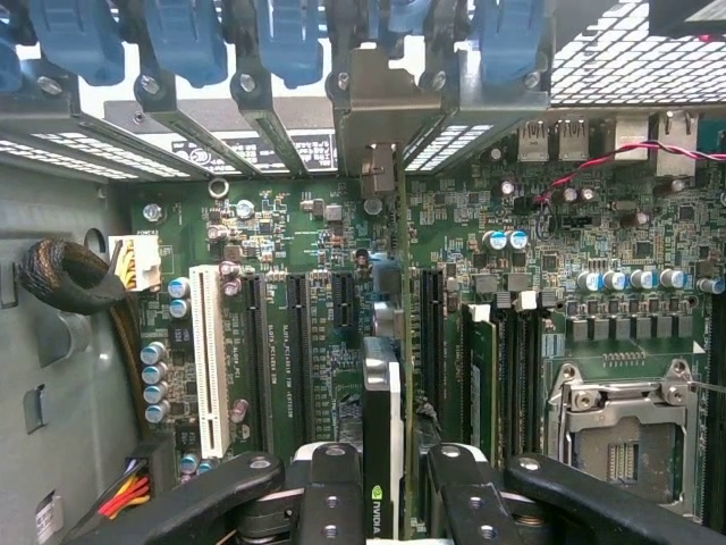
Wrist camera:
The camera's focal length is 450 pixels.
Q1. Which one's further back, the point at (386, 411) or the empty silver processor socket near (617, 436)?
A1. the empty silver processor socket near (617, 436)

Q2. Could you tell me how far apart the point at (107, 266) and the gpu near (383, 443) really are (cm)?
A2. 12.6 cm

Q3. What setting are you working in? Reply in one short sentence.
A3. I'm working inside an open computer case.

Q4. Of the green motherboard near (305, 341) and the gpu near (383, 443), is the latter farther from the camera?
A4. nope

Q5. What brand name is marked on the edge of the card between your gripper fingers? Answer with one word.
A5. NVIDIA

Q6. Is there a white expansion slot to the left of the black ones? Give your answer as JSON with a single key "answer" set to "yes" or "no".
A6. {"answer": "yes"}

